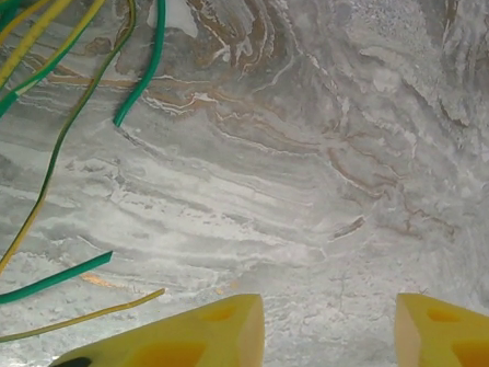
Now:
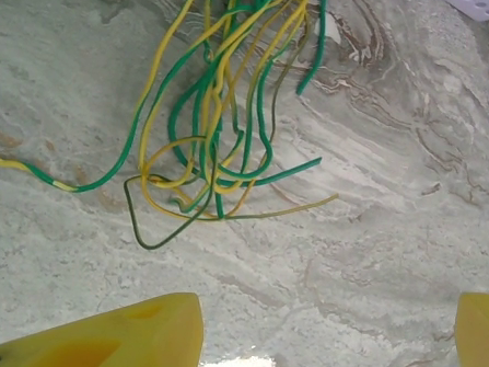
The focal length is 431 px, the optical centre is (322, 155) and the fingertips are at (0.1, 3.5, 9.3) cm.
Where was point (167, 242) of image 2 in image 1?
out of view
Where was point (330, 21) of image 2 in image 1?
[179, 2]
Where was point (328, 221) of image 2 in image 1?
[180, 300]
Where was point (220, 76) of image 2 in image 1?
out of view
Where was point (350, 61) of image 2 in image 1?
[215, 64]
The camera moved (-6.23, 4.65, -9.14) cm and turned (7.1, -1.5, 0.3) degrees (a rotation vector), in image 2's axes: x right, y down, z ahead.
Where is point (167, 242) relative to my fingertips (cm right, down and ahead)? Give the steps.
Same point in image 1: out of view, so can't triangulate
Depth ≈ 21.4 cm
Right of the camera = (x − centre x) × depth / focal length = (167 − 322) × 21.4 / 431 = -7.7 cm
Down from the camera = (y − centre y) × depth / focal length = (242 − 155) × 21.4 / 431 = 4.3 cm
Offset = (right, down, depth) − fingertips = (-7.7, 4.3, 21.4) − (0.1, 3.5, 9.3) = (-7.8, 0.8, 12.1) cm
Is that point where the fingertips would close? no
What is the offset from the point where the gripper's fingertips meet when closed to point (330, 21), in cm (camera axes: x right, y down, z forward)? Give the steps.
Same point in image 1: (179, 2)
Lens distortion: small
Corrected for the turn = (179, 2) rotated by (-7.1, 1.5, -0.3) degrees = (196, 62)
Parallax in x = 196 − 330 = -134 px
Pixels from centre = 196 − 322 = -126 px
Depth = (focal length × move right − pixels from centre × move ahead) / parallax = (431 × (-6.23) − (-126) × (-9.14)) / (-134) = (-2685.13 − 1151.64) / (-134) = -3836.77 / (-134) = 28.6 cm
Right of the camera = (x − centre x) × depth / focal length = (330 − 322) × 28.6 / 431 = 0.5 cm
Down from the camera = (y − centre y) × depth / focal length = (21 − 155) × 28.6 / 431 = -8.9 cm
Offset = (right, down, depth) − fingertips = (0.5, -8.9, 28.6) − (0.1, 3.5, 9.3) = (0.4, -12.4, 19.3) cm
Is that point where the fingertips would close? no
